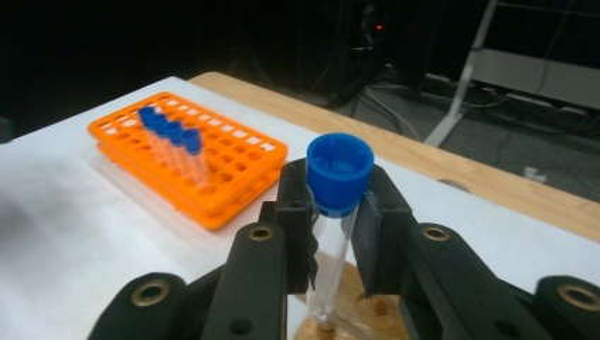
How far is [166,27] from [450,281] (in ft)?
4.761

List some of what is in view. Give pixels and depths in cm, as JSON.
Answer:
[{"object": "blue-capped test tube", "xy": [338, 213], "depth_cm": 8.5}]

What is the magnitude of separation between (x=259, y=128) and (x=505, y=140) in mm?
1518

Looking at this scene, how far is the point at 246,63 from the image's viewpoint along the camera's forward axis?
1.621 meters

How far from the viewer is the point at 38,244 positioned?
30.8cm

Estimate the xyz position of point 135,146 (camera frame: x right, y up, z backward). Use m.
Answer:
(-0.191, 0.026, -0.356)

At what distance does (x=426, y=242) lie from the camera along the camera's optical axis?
0.067 metres

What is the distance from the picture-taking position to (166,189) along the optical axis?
333 millimetres

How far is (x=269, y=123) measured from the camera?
1.569 feet

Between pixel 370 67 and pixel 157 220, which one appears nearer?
pixel 157 220

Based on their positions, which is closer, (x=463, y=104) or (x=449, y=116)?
(x=449, y=116)

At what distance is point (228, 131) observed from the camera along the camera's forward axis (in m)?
0.376

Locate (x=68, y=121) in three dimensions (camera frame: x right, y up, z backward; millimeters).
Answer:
(-372, 78, -492)

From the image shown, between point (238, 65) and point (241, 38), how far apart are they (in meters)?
0.142

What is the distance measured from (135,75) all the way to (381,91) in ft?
4.545

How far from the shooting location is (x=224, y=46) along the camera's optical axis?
5.155 feet

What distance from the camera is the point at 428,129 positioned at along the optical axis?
5.287 ft

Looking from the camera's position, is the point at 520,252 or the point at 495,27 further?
the point at 495,27
